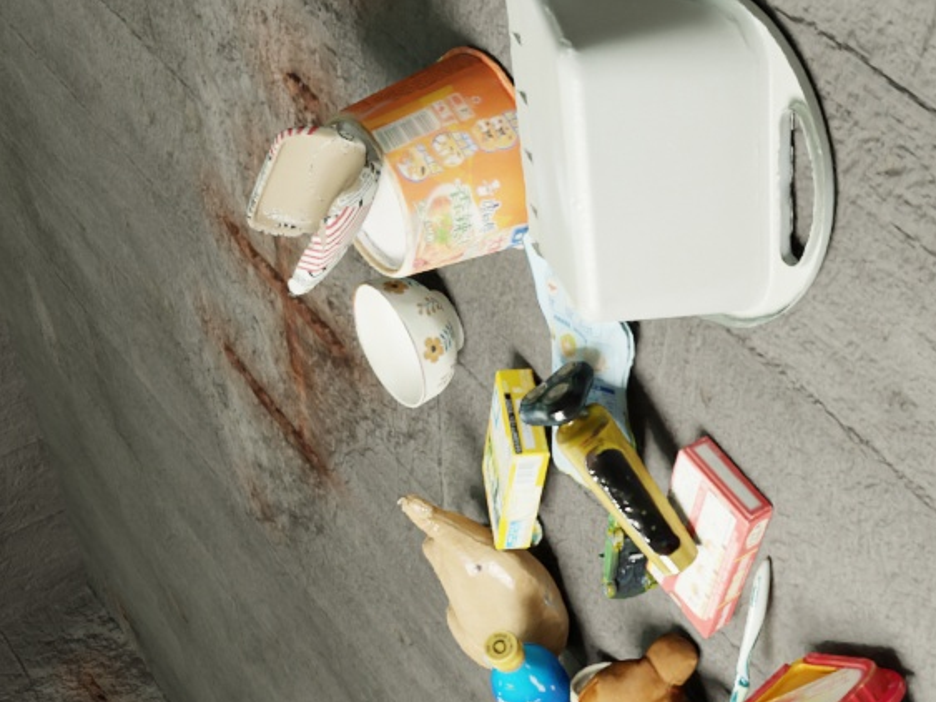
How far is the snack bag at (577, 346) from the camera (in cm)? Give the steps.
Endpoints: (525, 233), (627, 436)
Physical size ≈ 16.6 cm
Size in pixels = sqrt((627 - 525)^2 + (436 - 233)^2) = 227 px
Focal length ≈ 1530 px
Distance from the camera = focal length * physical size / size in pixels = 1530 * 16.6 / 227 = 111.9 cm
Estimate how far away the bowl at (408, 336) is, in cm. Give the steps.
Endpoints: (408, 279), (408, 408)
Physical size ≈ 11.0 cm
Size in pixels = 408 - 279 = 129 px
Distance from the camera = focal length * physical size / size in pixels = 1530 * 11.0 / 129 = 130.5 cm
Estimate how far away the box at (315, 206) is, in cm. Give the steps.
Endpoints: (358, 126), (288, 290)
Physical size ≈ 12.3 cm
Size in pixels = sqrt((358 - 288)^2 + (290 - 126)^2) = 178 px
Distance from the camera = focal length * physical size / size in pixels = 1530 * 12.3 / 178 = 105.7 cm
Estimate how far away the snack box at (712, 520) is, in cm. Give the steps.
Endpoints: (731, 459), (688, 622)
Physical size ≈ 12.1 cm
Size in pixels = sqrt((731 - 688)^2 + (622 - 459)^2) = 169 px
Distance from the camera = focal length * physical size / size in pixels = 1530 * 12.1 / 169 = 109.5 cm
